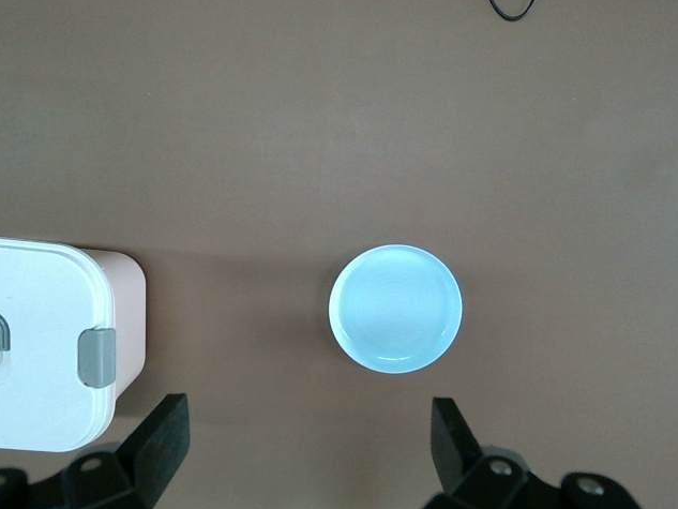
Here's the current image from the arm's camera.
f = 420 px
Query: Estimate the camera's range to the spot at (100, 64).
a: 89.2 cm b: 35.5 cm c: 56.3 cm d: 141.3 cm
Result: c
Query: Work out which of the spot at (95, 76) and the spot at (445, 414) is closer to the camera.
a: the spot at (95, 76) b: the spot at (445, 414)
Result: b
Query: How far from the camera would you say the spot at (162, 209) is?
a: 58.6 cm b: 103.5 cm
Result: a
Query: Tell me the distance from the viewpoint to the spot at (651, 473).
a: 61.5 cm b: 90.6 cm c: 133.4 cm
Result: a
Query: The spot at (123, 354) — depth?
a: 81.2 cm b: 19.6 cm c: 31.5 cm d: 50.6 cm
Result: d
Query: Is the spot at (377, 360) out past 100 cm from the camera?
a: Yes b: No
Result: b
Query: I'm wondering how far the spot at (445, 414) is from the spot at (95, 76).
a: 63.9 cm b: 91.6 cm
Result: a
